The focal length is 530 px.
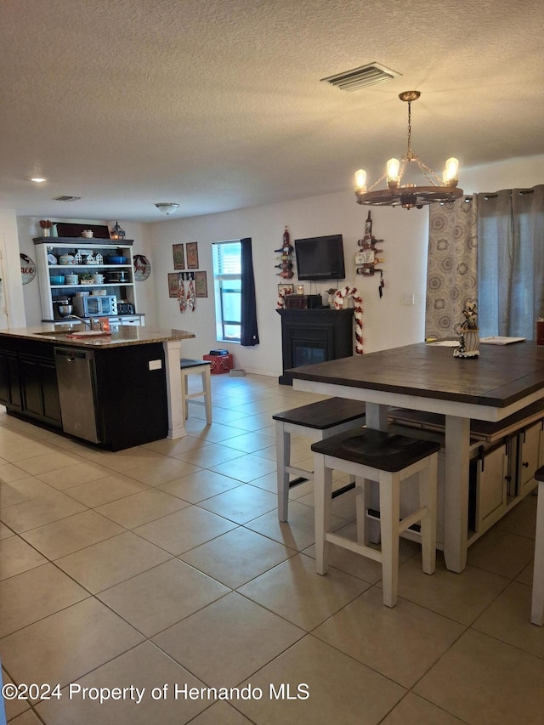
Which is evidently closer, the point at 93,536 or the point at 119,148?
the point at 93,536

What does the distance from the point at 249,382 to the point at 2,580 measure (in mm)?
4815

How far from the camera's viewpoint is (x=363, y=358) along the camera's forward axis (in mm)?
3023

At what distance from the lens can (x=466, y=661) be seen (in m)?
1.80

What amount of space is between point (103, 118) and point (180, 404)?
2.29 m

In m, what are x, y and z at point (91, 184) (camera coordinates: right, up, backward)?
(-1.80, 1.78, -5.23)

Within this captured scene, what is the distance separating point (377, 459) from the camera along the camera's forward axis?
2104 millimetres

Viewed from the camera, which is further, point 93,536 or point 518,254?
point 518,254

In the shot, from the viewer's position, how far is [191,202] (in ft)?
21.6

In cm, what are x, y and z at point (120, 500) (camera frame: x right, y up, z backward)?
(-94, -86, -326)

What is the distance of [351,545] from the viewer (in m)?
2.22

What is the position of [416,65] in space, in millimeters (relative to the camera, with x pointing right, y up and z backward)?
(699, 1431, -2533)

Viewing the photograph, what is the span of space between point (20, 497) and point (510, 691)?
115 inches

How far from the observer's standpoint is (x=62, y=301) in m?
7.75

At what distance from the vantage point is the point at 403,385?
7.22ft

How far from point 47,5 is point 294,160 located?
2770 millimetres

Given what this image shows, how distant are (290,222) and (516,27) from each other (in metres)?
4.71

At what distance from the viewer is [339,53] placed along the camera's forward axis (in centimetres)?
237

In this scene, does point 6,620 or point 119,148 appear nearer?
point 6,620

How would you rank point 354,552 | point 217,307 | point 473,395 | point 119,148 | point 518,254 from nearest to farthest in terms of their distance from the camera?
point 473,395
point 354,552
point 119,148
point 518,254
point 217,307

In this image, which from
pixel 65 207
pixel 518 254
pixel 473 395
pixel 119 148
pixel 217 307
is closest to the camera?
pixel 473 395

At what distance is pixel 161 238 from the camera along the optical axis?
8727 mm

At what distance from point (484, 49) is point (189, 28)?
4.37ft
